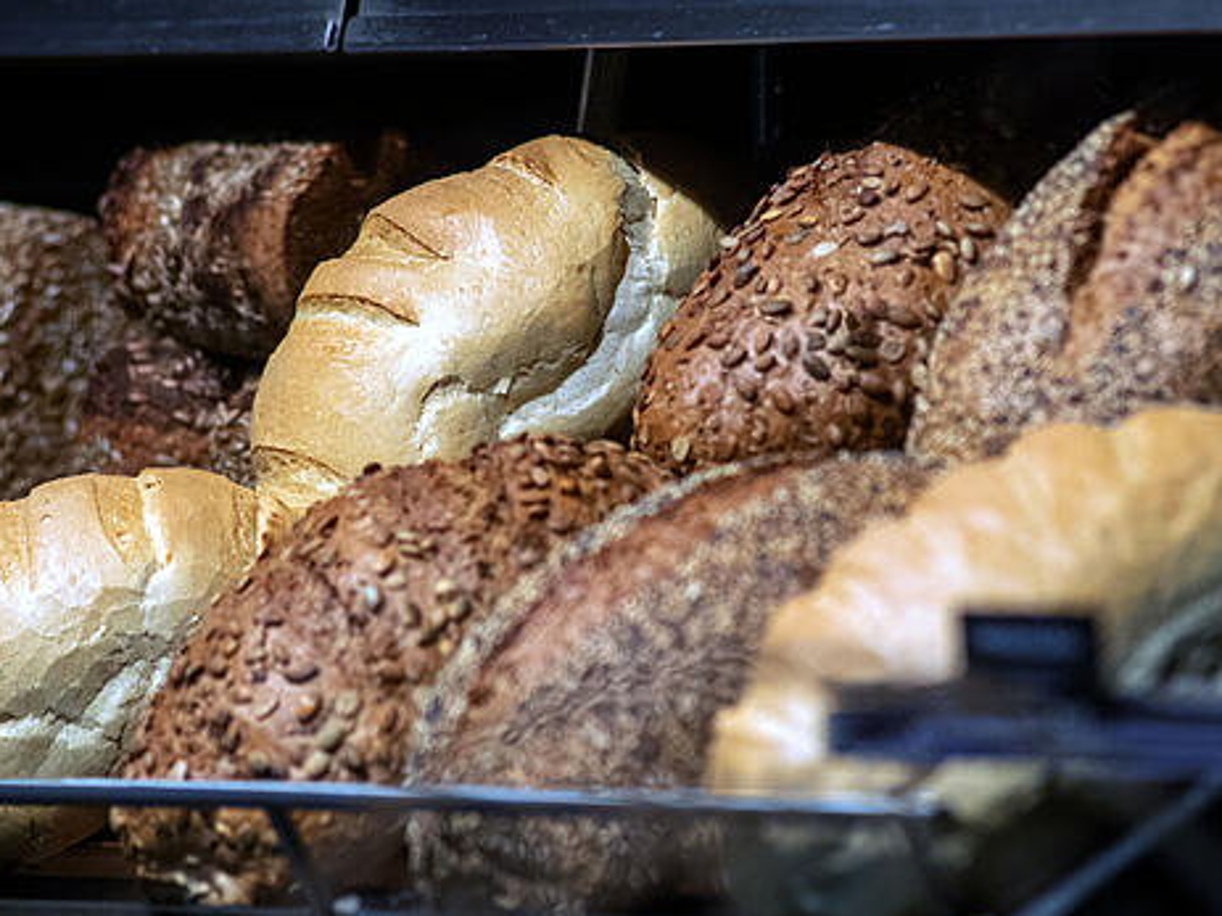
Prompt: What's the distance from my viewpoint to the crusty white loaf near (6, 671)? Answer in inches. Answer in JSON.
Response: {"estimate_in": 40.1}

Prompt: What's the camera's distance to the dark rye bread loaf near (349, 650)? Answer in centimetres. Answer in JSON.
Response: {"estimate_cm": 96.5}

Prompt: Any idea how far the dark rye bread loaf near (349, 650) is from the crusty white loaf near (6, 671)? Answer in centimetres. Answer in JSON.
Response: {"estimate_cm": 14.4}

